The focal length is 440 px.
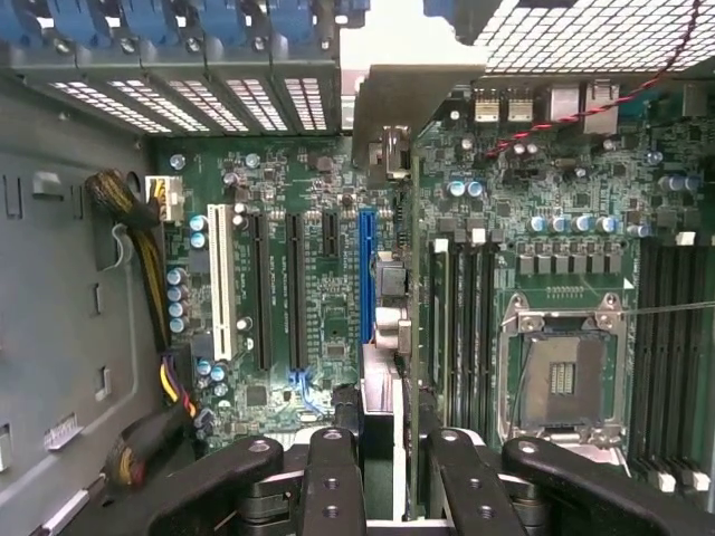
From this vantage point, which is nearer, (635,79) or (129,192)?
(129,192)

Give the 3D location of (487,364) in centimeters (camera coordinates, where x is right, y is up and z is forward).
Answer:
(7.7, -5.4, 25.8)

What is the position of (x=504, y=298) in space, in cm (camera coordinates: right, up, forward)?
(8.7, -1.5, 25.7)

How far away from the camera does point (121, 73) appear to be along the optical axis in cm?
14.3

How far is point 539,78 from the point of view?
0.695 feet

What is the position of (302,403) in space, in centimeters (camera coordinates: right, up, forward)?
(-3.2, -7.7, 26.0)

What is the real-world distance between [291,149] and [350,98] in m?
0.077

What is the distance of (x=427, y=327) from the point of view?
25.7 centimetres

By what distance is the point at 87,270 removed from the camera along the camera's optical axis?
0.190 meters

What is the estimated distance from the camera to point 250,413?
0.858 ft

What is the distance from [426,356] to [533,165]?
12.6 centimetres

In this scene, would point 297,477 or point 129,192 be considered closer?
point 297,477

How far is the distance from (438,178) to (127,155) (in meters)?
0.166

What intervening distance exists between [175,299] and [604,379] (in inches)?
10.13

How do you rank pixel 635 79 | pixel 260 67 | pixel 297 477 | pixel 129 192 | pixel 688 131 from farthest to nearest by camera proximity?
pixel 688 131 > pixel 635 79 > pixel 129 192 > pixel 260 67 > pixel 297 477

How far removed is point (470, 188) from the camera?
24.6 cm

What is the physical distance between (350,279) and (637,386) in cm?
18.4

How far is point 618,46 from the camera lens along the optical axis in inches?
6.98

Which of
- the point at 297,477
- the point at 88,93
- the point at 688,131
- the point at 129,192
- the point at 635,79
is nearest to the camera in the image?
the point at 297,477

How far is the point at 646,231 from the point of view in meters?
0.247

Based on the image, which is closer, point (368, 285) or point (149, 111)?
point (149, 111)

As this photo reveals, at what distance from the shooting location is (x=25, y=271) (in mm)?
152

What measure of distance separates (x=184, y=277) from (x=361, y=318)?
0.104m
